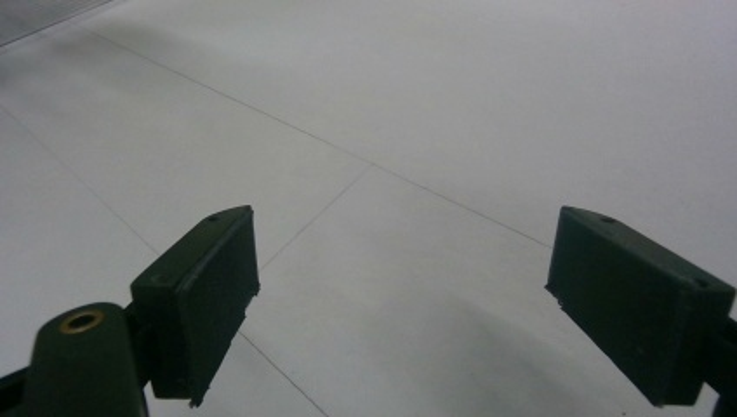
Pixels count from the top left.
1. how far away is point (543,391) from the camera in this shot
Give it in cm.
11.0 centimeters
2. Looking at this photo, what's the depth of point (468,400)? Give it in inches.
4.4 inches
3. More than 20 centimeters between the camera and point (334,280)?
nope
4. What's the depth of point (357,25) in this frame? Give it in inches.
10.9 inches
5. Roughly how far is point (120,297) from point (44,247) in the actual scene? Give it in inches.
2.3 inches
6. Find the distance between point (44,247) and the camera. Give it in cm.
17.1 centimeters
